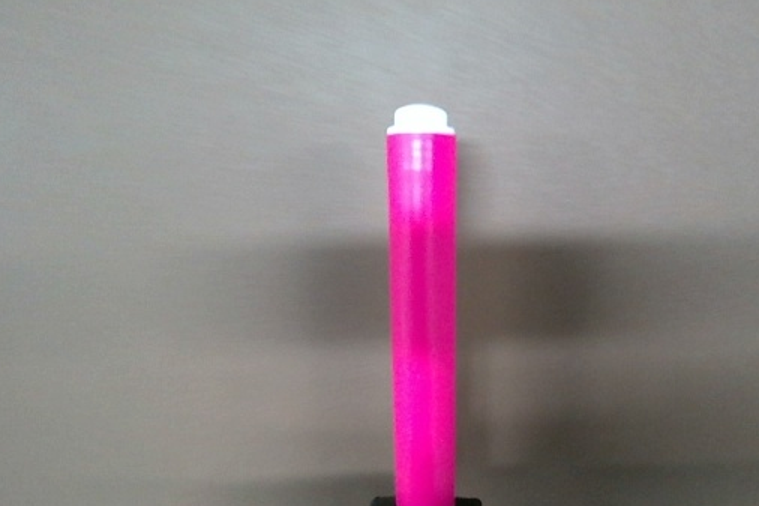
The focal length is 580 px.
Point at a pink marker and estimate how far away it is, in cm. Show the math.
Position in the image: (420, 141)
Endpoints: (390, 313), (455, 313)
Size in pixels = 455 - 390 = 65 px
Real size ~ 1.4 cm
Distance from the camera = focal length * real size / size in pixels = 580 * 1.4 / 65 = 12.5 cm
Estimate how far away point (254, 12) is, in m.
0.15
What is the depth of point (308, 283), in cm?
16.2
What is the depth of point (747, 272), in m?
0.16
